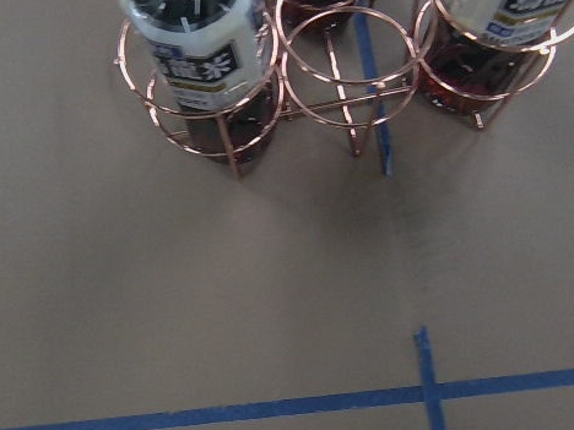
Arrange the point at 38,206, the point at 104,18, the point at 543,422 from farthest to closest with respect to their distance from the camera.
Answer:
the point at 104,18
the point at 38,206
the point at 543,422

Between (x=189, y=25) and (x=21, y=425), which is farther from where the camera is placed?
(x=21, y=425)

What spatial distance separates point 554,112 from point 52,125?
366 mm

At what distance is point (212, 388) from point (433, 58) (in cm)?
25.5

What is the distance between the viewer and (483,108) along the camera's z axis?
0.397 metres

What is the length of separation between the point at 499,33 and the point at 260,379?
0.250 m

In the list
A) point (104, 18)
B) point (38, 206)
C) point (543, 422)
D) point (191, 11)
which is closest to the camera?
point (191, 11)

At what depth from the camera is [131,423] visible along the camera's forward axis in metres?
0.369

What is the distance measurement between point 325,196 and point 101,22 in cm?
22.7

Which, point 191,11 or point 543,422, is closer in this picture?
point 191,11

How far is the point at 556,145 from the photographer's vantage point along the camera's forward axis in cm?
40.3

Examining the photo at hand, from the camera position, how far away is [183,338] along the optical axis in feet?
1.250

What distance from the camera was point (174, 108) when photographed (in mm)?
421

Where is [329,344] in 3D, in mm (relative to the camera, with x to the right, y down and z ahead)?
(28, 85, 376)

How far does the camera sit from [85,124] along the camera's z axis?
0.422 metres

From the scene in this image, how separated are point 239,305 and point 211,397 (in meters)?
0.062

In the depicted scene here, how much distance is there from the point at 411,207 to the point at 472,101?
81 millimetres

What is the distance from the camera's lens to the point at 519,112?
410 millimetres

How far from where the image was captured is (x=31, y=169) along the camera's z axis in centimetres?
41.5

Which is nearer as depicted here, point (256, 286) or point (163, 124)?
point (256, 286)

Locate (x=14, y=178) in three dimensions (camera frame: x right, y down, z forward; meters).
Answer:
(-0.202, -0.027, 0.413)

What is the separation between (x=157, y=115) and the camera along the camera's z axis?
1.382 ft

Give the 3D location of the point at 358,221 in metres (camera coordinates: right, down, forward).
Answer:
(0.049, 0.004, 0.396)
